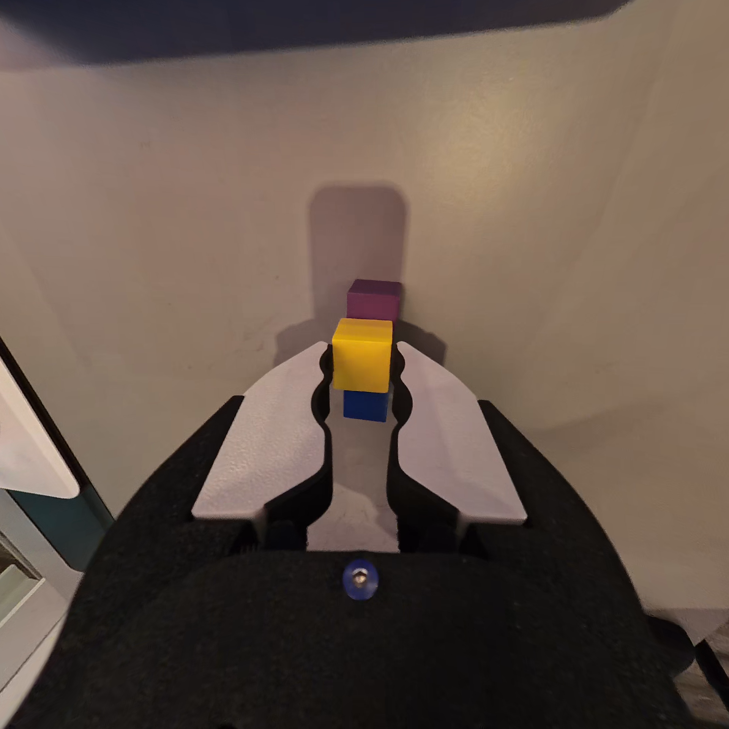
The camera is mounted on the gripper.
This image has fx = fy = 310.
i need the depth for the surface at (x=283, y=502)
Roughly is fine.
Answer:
6 cm.
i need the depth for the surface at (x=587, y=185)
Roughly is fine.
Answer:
13 cm.
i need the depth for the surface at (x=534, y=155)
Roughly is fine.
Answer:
13 cm.
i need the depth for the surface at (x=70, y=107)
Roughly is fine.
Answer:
14 cm.
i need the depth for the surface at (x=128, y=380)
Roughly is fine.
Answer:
22 cm.
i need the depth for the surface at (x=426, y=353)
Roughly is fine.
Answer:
18 cm.
